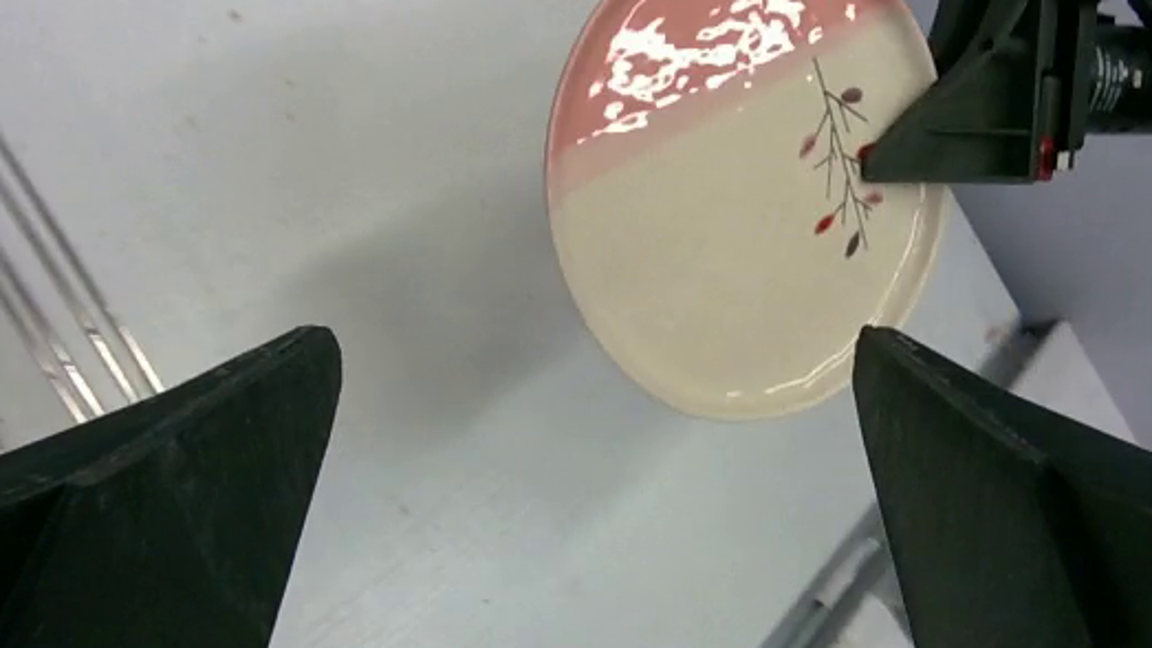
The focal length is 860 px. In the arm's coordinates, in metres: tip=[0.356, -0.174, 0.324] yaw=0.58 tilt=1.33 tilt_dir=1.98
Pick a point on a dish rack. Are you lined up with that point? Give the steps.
Dish rack: at (12, 309)
Going straight down, the gripper lands at: (229, 508)
Gap right in the image ~ -0.103 m
Gap up in the image ~ 0.078 m
Image right, in the arm's axes = (cos(yaw), sin(yaw)) = (cos(0.58), sin(0.58)) = (0.836, 0.548)
Image up, in the arm's axes = (-sin(yaw), cos(yaw)) = (-0.548, 0.836)
Move = gap right * image right + gap up * image up = -0.103 * (0.836, 0.548) + 0.078 * (-0.548, 0.836) = (-0.129, 0.009) m
New position = tip + move = (0.356, -0.174) + (-0.129, 0.009) = (0.227, -0.165) m
Distance to move = sqrt((-0.129)**2 + 0.009**2) = 0.129 m
Lined up (within 0.02 m)? 0.129 >= 0.02, so no
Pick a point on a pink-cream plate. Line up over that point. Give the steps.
Pink-cream plate: at (732, 254)
Going straight down, the gripper lands at: (229, 508)
Gap right in the image ~ 0.137 m
Gap up in the image ~ 0.087 m
Image right, in the arm's axes = (cos(yaw), sin(yaw)) = (cos(0.58), sin(0.58)) = (0.836, 0.548)
Image up, in the arm's axes = (-sin(yaw), cos(yaw)) = (-0.548, 0.836)
Move = gap right * image right + gap up * image up = 0.137 * (0.836, 0.548) + 0.087 * (-0.548, 0.836) = (0.067, 0.148) m
New position = tip + move = (0.356, -0.174) + (0.067, 0.148) = (0.423, -0.026) m
Distance to move = sqrt(0.067**2 + 0.148**2) = 0.162 m
Lined up before moving (within 0.02 m)? 0.162 >= 0.02, so no
